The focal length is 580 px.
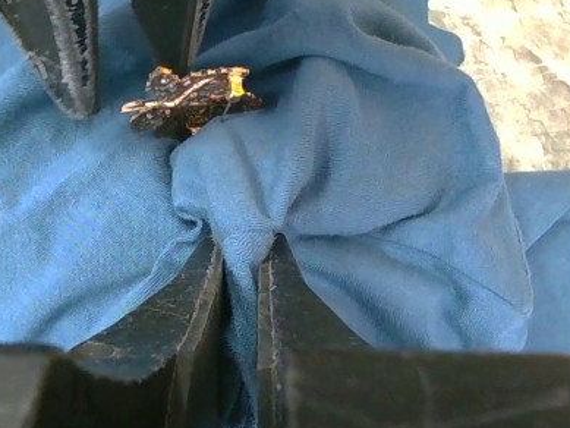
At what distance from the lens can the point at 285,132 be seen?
14.9cm

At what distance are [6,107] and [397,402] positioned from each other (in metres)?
0.152

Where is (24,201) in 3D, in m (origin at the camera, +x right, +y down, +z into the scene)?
(-0.069, -0.003, 0.150)

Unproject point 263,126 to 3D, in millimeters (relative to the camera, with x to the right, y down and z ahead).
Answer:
(-6, -23, 153)

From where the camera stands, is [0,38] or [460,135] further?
[0,38]

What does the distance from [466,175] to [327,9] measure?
65 mm

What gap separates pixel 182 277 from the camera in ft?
0.356

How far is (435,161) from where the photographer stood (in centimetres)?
17.4

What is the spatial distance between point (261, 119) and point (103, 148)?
0.045m

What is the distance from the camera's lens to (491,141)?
178 millimetres

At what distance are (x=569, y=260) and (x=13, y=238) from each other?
0.785 ft

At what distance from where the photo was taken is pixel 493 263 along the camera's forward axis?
172mm

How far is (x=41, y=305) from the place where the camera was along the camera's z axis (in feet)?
0.474

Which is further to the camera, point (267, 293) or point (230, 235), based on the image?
point (230, 235)

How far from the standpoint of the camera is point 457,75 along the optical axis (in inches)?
6.91

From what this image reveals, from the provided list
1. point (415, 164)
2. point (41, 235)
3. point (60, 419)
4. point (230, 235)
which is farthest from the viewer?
point (415, 164)

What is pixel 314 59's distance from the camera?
0.160 m

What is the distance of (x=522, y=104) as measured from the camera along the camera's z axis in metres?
0.276

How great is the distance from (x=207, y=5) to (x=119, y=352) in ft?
0.300

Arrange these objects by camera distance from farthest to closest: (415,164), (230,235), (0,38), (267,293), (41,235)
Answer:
(0,38), (415,164), (41,235), (230,235), (267,293)

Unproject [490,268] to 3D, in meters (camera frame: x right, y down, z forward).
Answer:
(0.060, 0.016, 0.171)

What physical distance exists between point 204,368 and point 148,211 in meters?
0.085
